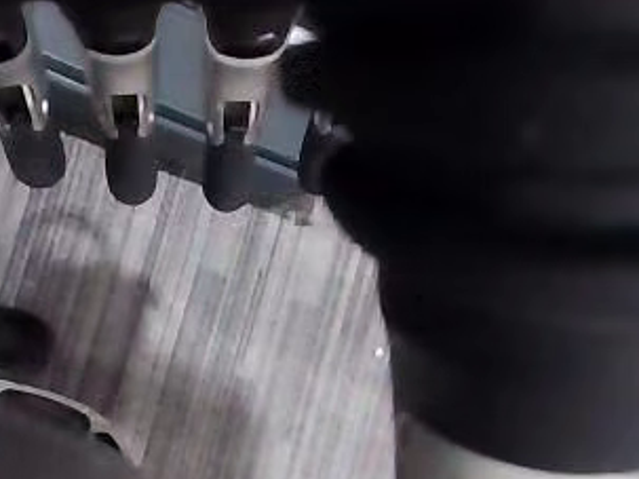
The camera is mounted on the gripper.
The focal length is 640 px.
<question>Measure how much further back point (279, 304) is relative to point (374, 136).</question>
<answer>0.549 m</answer>
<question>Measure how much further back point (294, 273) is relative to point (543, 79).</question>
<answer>0.571 m</answer>
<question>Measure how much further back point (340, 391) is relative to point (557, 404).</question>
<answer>0.554 m</answer>
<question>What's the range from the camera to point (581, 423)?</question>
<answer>0.073 m</answer>
